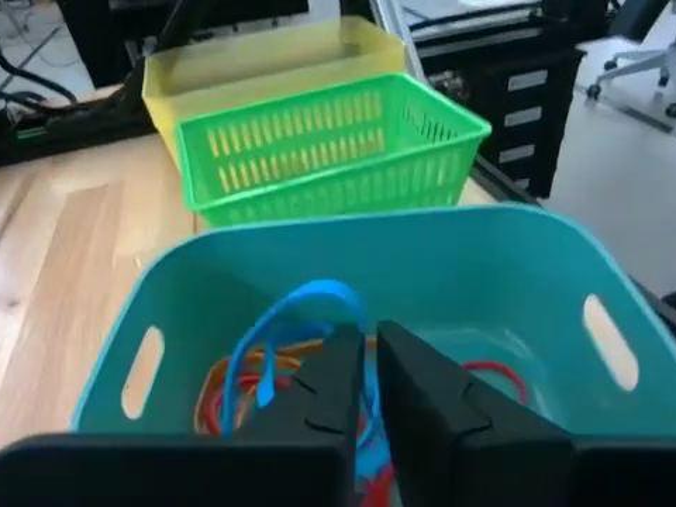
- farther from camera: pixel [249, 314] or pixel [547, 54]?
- pixel [547, 54]
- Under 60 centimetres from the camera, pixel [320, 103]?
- yes
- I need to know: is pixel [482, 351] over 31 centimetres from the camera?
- no
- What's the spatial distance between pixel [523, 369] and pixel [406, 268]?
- 5.9 centimetres
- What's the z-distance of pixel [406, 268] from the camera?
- 18.0 centimetres
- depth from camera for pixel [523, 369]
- 17.5 centimetres
